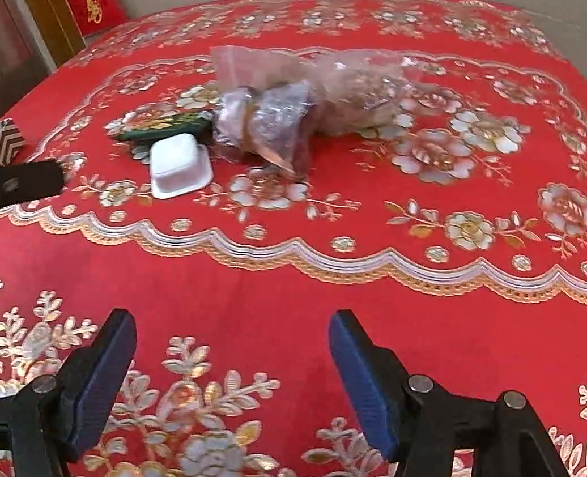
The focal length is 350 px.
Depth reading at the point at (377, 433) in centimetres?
6.8
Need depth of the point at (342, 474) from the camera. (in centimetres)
11.5
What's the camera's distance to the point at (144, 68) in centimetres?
37.8
